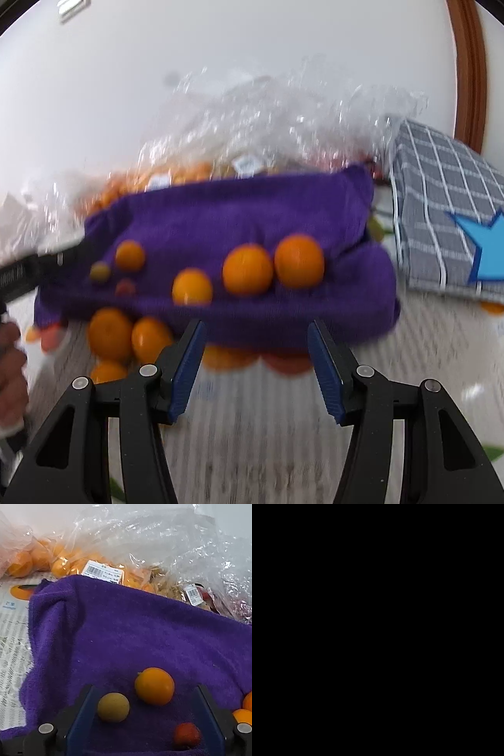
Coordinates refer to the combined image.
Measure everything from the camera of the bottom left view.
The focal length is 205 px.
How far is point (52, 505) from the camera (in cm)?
27.5
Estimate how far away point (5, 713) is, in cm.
12.0
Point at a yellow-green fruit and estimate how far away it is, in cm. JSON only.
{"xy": [113, 707], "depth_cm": 14.1}
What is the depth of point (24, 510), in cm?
26.3
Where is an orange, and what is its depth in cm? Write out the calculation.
Position in the image: (154, 685)
Opposite edges: (134, 684), (174, 688)
Size in the image = √((174 − 134)² + (688 − 684)²) = 40 px
Real size ≈ 3.4 cm
Distance from the camera = focal length × real size / size in the image = 205 × 3.4 / 40 = 17.4 cm
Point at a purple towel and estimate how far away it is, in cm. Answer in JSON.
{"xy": [148, 632], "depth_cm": 25.8}
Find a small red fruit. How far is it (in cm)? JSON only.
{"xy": [187, 735], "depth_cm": 14.2}
